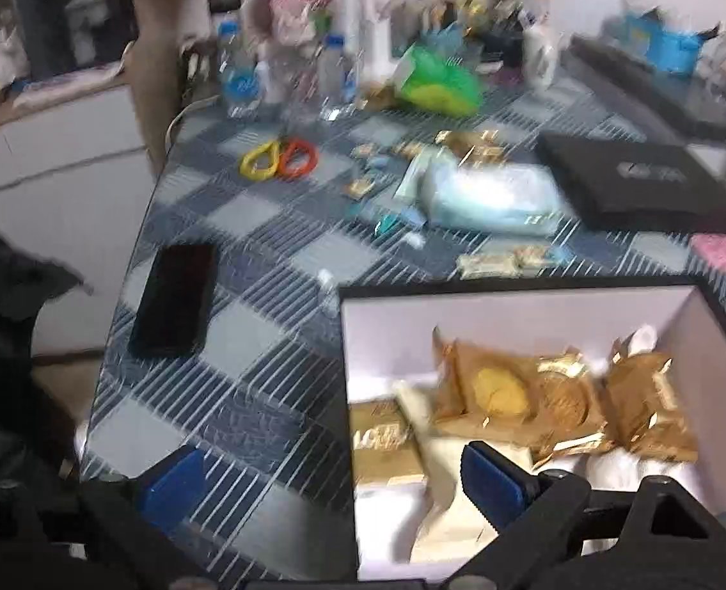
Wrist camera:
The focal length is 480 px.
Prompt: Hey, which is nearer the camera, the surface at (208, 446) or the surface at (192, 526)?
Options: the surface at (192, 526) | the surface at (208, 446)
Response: the surface at (192, 526)

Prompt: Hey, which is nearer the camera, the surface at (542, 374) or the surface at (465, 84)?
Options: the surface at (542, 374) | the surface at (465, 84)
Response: the surface at (542, 374)

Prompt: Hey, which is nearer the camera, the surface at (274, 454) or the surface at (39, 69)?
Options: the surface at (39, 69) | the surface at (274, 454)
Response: the surface at (274, 454)

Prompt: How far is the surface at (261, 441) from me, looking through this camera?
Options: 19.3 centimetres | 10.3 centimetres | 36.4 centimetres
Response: 36.4 centimetres

